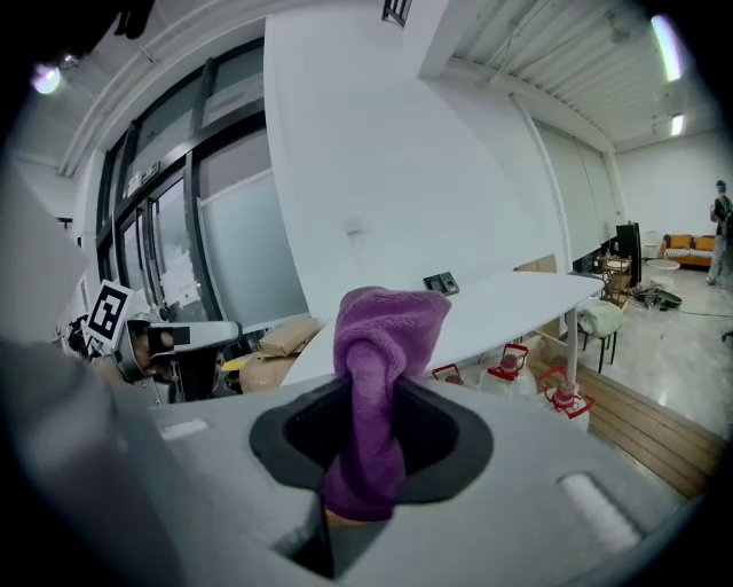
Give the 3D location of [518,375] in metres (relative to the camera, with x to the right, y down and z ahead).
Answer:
(0.589, 0.334, 0.517)

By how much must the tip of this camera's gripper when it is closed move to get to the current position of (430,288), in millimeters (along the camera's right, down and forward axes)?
(322, -65, 759)

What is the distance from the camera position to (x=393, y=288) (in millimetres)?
1023

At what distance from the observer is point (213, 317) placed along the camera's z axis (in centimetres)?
115.8

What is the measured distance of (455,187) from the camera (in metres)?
0.971

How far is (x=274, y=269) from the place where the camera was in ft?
4.142

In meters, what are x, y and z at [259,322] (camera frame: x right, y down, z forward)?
(-0.934, 0.273, 1.321)

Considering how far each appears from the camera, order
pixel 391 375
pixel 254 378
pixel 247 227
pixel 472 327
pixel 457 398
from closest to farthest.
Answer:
pixel 457 398 → pixel 391 375 → pixel 472 327 → pixel 254 378 → pixel 247 227

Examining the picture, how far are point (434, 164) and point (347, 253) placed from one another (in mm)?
818

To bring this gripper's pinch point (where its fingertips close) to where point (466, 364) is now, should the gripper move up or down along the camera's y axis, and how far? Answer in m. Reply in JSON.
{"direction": "down", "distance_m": 0.280}

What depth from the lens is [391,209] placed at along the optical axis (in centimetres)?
95.9

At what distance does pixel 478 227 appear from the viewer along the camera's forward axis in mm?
1022

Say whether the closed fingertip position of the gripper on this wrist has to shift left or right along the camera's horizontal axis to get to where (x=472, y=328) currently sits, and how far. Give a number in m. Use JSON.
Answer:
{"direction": "right", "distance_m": 0.326}

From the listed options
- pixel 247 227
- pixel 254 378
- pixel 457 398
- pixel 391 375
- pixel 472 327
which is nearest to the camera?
pixel 457 398

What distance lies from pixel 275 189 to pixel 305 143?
48.5 cm

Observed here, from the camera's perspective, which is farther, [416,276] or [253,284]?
[253,284]

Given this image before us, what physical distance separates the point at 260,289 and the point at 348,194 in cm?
100.9

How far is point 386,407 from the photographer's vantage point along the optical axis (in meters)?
0.092

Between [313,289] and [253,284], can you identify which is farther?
[253,284]

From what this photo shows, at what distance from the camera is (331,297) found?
985 mm

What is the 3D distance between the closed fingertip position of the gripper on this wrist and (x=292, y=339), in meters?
0.737

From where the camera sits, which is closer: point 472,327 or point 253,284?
point 472,327

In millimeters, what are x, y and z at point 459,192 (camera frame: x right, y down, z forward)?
(600, -652, 978)

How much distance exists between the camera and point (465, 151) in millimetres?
940

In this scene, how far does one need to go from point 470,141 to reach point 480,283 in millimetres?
1070

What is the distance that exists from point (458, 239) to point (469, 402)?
115.8cm

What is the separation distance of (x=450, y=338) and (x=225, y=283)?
169.6 cm
